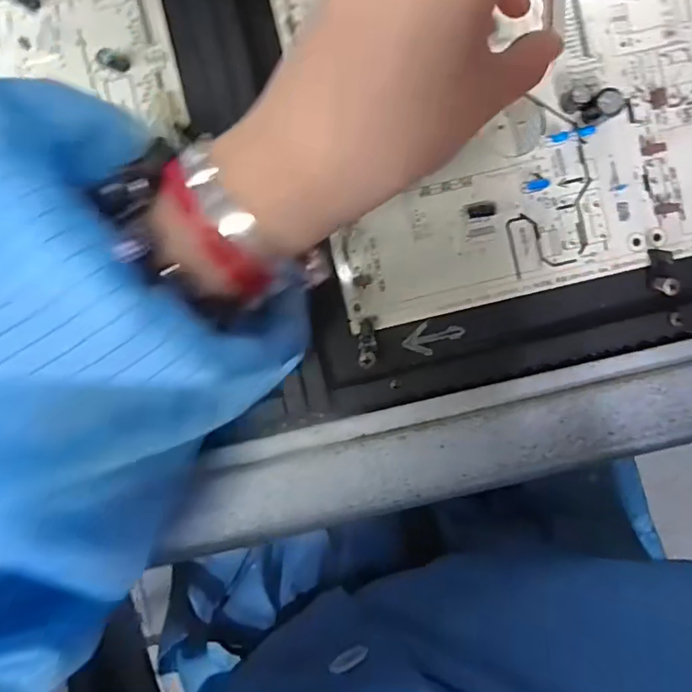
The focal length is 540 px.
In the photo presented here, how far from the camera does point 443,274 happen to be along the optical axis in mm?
249

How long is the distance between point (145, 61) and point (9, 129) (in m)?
0.128

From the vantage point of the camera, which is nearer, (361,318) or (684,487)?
(361,318)

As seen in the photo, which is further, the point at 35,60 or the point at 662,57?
the point at 35,60

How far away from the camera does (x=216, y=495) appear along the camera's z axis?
26.4cm

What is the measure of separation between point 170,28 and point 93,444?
0.185 meters

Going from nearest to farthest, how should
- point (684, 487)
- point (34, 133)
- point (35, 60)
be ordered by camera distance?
1. point (34, 133)
2. point (35, 60)
3. point (684, 487)

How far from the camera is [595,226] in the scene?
9.26 inches

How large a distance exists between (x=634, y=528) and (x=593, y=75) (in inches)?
14.41

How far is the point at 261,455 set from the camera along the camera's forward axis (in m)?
0.262

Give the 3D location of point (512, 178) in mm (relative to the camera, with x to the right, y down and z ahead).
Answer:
(78, -78, 234)

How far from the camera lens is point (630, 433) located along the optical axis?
0.243 metres

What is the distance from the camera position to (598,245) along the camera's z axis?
0.236 m

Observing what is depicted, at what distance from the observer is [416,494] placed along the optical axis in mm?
259

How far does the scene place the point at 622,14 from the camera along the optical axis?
213 mm

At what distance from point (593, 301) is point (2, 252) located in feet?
0.737

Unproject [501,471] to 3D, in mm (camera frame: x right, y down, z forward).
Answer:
(72, 54, 253)

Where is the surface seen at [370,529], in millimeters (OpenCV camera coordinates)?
(21, 115, 388)

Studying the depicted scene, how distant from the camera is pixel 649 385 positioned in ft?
0.778

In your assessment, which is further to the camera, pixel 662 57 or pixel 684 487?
pixel 684 487

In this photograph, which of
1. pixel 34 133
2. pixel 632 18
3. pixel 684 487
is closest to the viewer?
pixel 34 133

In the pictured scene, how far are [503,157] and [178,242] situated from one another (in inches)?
6.23

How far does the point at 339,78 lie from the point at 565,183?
0.146 m
